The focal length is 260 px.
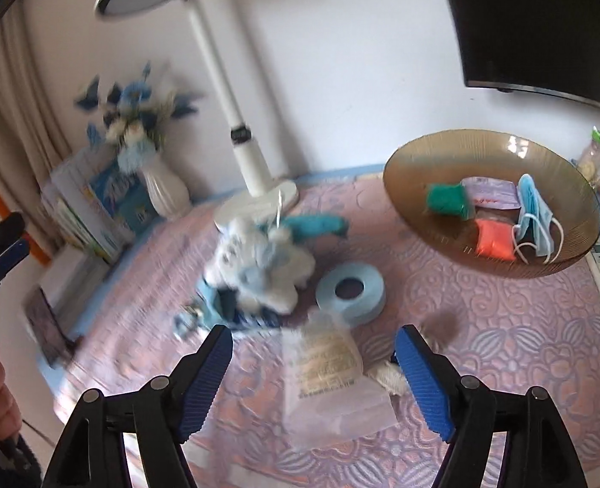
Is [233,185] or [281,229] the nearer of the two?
[281,229]

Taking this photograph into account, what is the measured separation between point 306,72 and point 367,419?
485mm

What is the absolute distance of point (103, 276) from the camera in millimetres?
541

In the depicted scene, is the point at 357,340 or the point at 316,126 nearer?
the point at 357,340

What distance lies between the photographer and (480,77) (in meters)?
0.233

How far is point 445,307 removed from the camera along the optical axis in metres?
0.215

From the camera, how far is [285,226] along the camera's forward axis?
24.5 cm

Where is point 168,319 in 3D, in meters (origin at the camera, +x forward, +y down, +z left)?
(0.327, 0.103, 0.186)

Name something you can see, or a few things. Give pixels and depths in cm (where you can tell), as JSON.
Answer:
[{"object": "clear packet", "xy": [327, 379]}, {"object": "purple packet", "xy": [492, 191], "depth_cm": 27.3}, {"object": "pale blue ring", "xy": [351, 287]}, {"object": "blue face mask", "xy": [532, 213], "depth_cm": 19.6}, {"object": "white-and-blue plush toy", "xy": [262, 259], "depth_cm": 22.7}, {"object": "teal cloth", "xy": [317, 223], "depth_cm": 24.0}]

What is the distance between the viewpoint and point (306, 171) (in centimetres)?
52.8

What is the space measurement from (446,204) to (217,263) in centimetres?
26.9

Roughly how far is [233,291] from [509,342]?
0.257 m

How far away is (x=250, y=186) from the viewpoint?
472 mm

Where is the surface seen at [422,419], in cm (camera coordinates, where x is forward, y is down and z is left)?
(15.2, 13.2, -9.2)

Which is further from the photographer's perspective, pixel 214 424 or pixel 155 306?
pixel 155 306

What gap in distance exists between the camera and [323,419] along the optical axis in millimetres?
180

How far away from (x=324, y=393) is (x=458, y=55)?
0.498 metres

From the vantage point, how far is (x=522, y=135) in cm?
33.0
